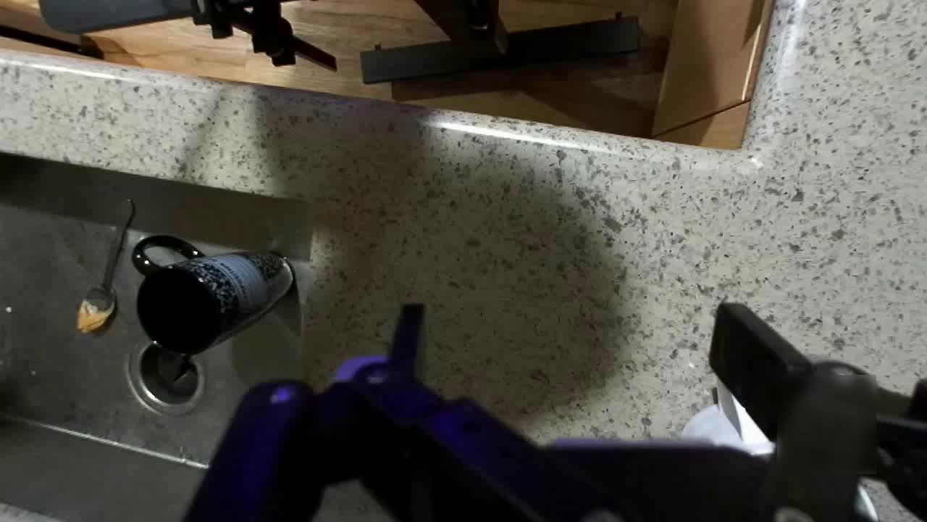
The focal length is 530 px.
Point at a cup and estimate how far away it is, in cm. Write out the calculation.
Position in the image: (207, 294)
Edge pixels: (199, 352), (214, 256)
Size in the image = sqrt((214 - 199)**2 + (352 - 256)**2) = 97 px
True size ~ 9.2 cm
Distance = focal length * true size / size in the image = 530 * 9.2 / 97 = 50.3 cm
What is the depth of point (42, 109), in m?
0.484
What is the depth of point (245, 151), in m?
0.454
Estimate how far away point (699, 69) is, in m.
0.906
